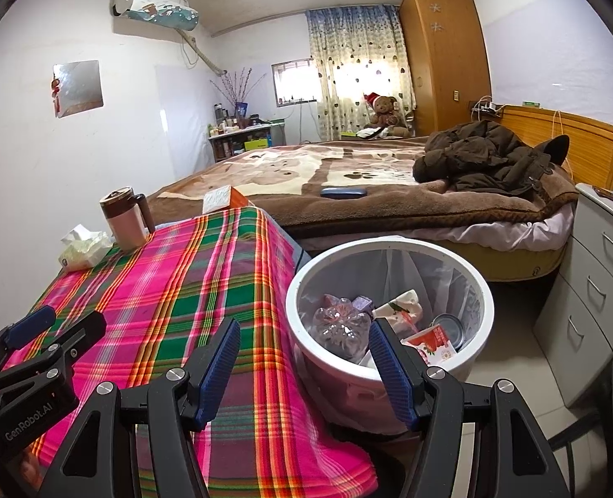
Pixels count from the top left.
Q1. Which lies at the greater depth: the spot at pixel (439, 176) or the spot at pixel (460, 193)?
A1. spot at pixel (439, 176)

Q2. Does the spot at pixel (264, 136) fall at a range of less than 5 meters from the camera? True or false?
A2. True.

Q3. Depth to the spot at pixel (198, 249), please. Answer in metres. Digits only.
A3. 0.432

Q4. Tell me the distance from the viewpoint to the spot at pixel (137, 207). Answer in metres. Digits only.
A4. 0.479

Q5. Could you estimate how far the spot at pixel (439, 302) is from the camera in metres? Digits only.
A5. 0.335

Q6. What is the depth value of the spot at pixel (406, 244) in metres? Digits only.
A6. 0.354

